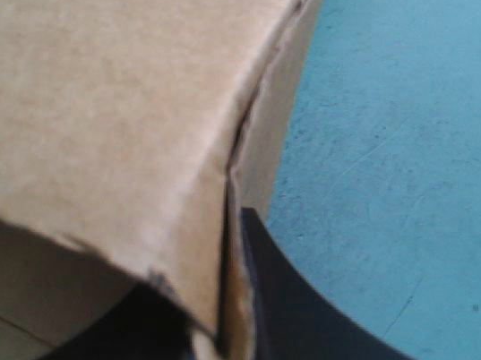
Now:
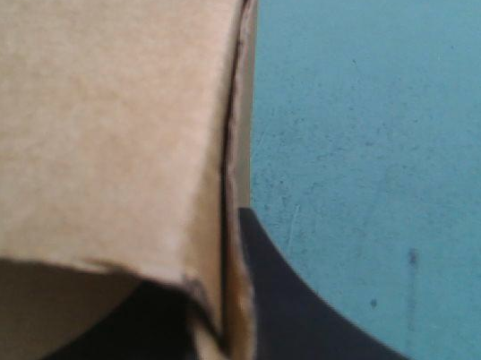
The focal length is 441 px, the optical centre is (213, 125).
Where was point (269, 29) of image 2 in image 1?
[431, 32]
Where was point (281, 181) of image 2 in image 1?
[410, 169]
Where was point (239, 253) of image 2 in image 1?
on the gripper
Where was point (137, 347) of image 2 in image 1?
on the gripper
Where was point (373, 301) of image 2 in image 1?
[476, 306]
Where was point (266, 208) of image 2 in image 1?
[389, 188]
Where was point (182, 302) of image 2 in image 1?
on the gripper
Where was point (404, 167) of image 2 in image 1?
out of view
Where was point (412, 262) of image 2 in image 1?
out of view
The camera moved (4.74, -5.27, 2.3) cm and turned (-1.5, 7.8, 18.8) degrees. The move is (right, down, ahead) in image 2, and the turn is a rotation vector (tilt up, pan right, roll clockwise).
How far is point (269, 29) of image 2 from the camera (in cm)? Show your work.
Match in image 1: (431, 32)
Lens distortion: small
Corrected for the turn = (431, 32) rotated by (1.5, -7.8, -18.8) degrees = (322, -28)
Parallax in y = -28 - 29 = -57 px
Pixels from centre = -28 - 125 = -153 px
Depth = (focal length * move down - pixels from centre * move ahead) / parallax = (441 * (-5.27) - (-153) * 2.3) / (-57) = (-2324.07 - (-351.9)) / (-57) = -1972.17 / (-57) = 34.6 cm
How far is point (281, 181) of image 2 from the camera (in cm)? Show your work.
Match in image 1: (410, 169)
Lens distortion: small
Corrected for the turn = (410, 169) rotated by (1.5, -7.8, -18.8) degrees = (344, 103)
Parallax in y = 103 - 181 = -78 px
Pixels from centre = 103 - 125 = -22 px
Depth = (focal length * move down - pixels from centre * move ahead) / parallax = (441 * (-5.27) - (-22) * 2.3) / (-78) = (-2324.07 - (-50.6)) / (-78) = -2273.47 / (-78) = 29.1 cm
